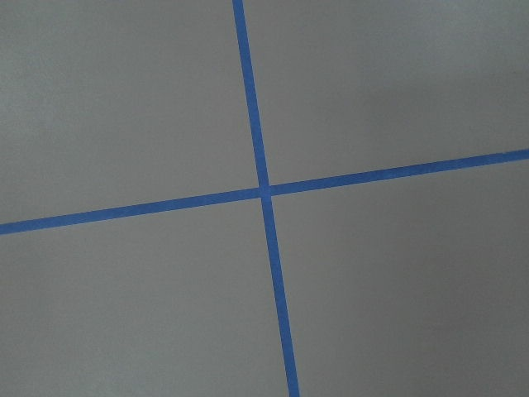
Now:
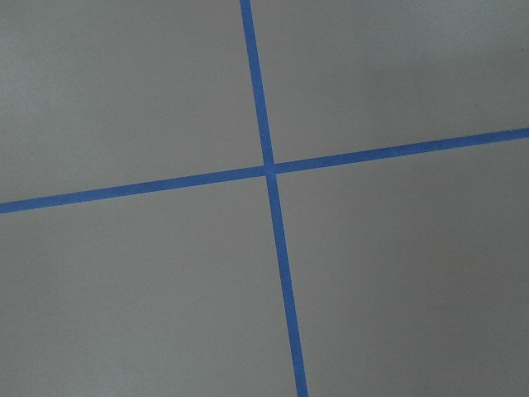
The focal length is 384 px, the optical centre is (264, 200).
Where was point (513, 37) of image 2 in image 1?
[506, 60]
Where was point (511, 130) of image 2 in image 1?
[503, 152]
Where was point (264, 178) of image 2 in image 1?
[259, 200]
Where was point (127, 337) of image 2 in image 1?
[123, 358]
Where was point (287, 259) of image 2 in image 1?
[282, 280]
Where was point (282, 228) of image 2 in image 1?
[277, 250]
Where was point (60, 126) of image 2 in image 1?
[55, 148]
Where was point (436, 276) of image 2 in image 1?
[429, 297]
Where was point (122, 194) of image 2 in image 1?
[118, 216]
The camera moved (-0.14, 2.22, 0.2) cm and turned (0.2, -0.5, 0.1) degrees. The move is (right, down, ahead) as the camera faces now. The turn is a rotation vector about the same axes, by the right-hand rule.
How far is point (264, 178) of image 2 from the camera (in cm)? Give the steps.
In image 1: (259, 200)
Lens distortion: small
Without the rotation = (259, 200) rotated by (-0.2, 0.5, -0.1) degrees = (262, 201)
Parallax in y = 201 − 178 = 23 px
Pixels from centre = 201 − 200 = 1 px
Depth = (focal length × move down − pixels from centre × move ahead) / parallax = (384 × 2.22 − 1 × 0.2) / 23 = (852.48 − 0.2) / 23 = 852.28 / 23 = 37.1 cm
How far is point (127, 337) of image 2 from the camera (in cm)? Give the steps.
In image 1: (123, 358)
Lens distortion: small
Without the rotation = (123, 358) rotated by (-0.2, 0.5, -0.1) degrees = (127, 359)
Parallax in y = 359 − 337 = 22 px
Pixels from centre = 359 − 200 = 159 px
Depth = (focal length × move down − pixels from centre × move ahead) / parallax = (384 × 2.22 − 159 × 0.2) / 22 = (852.48 − 31.8) / 22 = 820.68 / 22 = 37.3 cm
